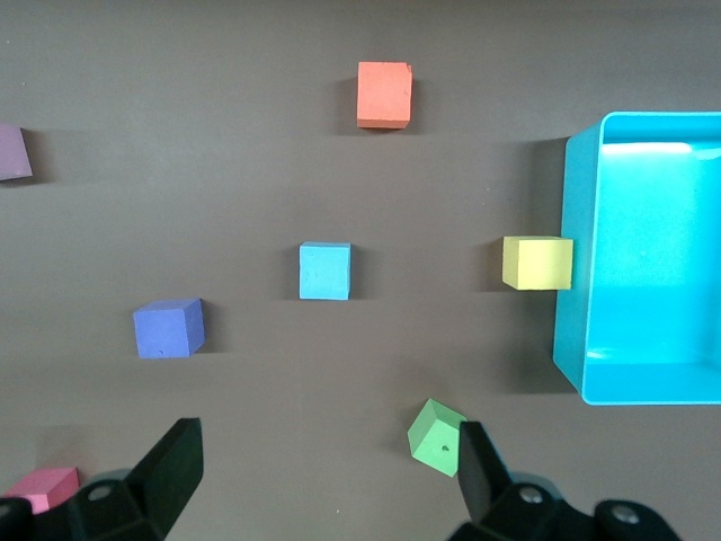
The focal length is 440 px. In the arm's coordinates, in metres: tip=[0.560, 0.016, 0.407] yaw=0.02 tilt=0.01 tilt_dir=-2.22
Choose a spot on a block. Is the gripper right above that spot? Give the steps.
Block: at (384, 81)
Where the gripper would land: (354, 278)
Gap right in the image ≈ 0.038 m
Gap up in the image ≈ 0.227 m
Image right, in the arm's axes = (cos(yaw), sin(yaw)) = (cos(0.02), sin(0.02)) = (1.000, 0.020)
Image up, in the arm's axes = (-sin(yaw), cos(yaw)) = (-0.020, 1.000)
Move = gap right × image right + gap up × image up = 0.038 × (1.000, 0.020) + 0.227 × (-0.020, 1.000) = (0.033, 0.228) m
Goal = tip + move = (0.560, 0.016) + (0.033, 0.228) = (0.593, 0.244) m
Distance to move = √(0.033² + 0.228²) = 0.230 m
Lined up (within 0.02 m)? 0.230 ≥ 0.02, so no
